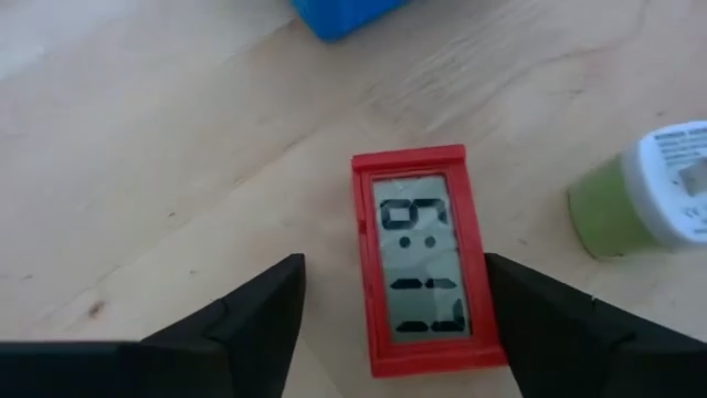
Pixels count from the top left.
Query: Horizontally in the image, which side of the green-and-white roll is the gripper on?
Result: Left.
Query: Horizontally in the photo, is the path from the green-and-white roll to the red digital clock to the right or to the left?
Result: Left.
